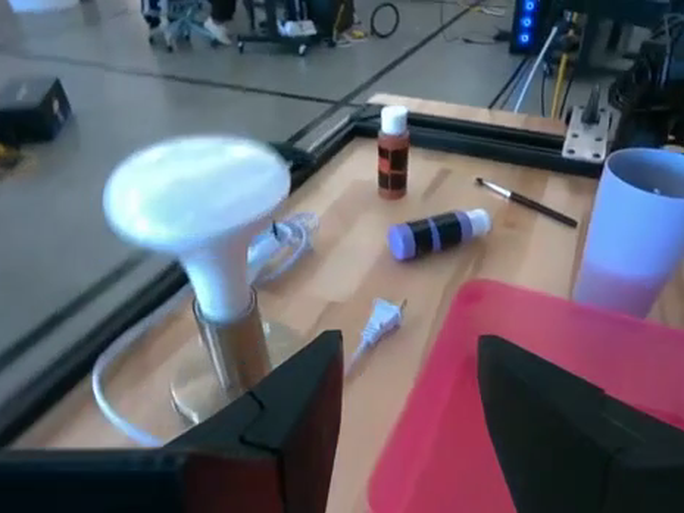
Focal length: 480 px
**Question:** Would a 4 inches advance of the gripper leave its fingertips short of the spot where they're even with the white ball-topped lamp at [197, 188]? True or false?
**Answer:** true

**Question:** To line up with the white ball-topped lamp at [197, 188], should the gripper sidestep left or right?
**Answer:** left

